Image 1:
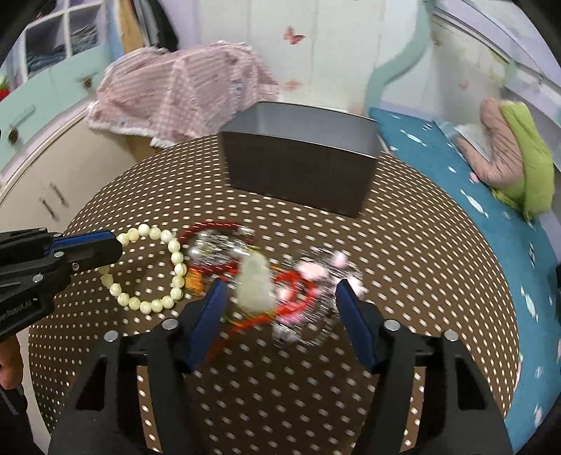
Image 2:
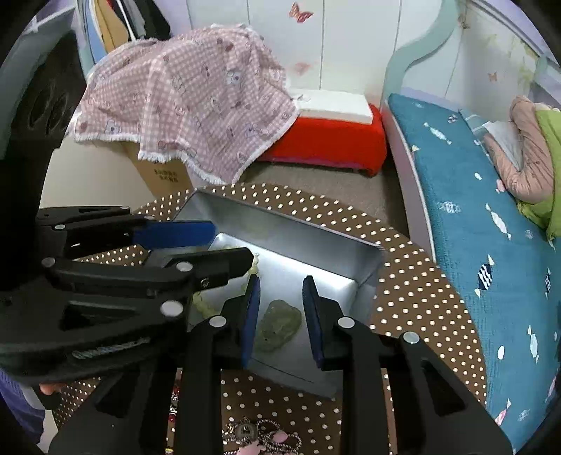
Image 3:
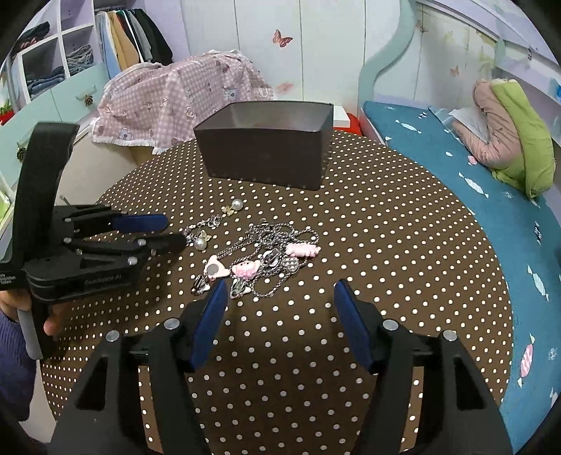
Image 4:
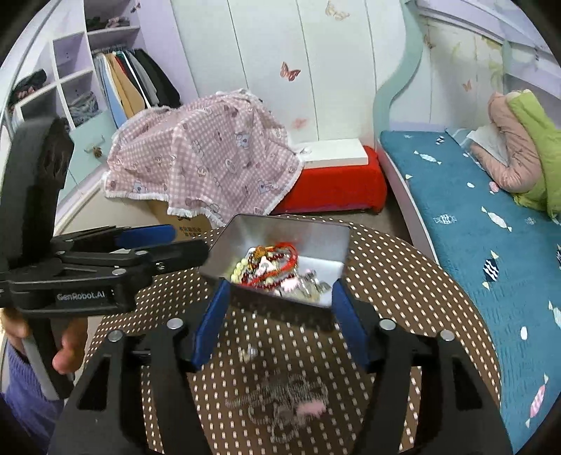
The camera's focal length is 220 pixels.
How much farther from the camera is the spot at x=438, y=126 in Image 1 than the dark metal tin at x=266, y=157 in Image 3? 87 centimetres.
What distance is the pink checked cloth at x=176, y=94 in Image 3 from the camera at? About 60 centimetres.
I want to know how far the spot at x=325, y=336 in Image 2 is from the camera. About 7 centimetres.
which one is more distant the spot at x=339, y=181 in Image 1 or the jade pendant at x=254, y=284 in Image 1 The spot at x=339, y=181 in Image 1.
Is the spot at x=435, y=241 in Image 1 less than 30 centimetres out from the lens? Yes.
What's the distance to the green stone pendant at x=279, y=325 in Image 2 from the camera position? About 15 centimetres.
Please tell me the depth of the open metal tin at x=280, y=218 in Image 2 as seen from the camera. About 14 centimetres.
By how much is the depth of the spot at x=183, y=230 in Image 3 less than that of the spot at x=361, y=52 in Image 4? 67 centimetres.
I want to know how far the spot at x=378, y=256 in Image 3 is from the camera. About 16 centimetres.
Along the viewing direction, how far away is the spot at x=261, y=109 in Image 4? About 100 centimetres.
